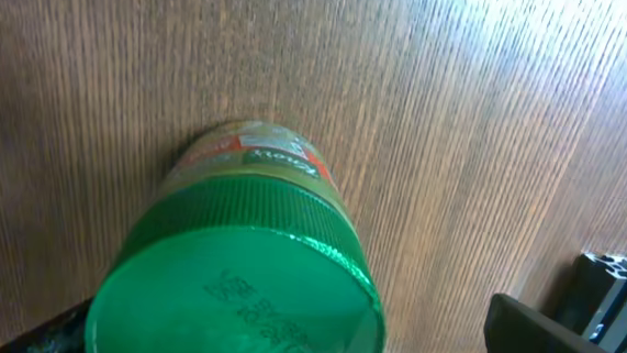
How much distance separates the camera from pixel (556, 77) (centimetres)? 15.0 cm
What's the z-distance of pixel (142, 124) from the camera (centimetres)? 13.8 cm
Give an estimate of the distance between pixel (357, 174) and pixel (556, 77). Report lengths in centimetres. 9.1 cm
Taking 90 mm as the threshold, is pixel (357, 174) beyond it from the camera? yes
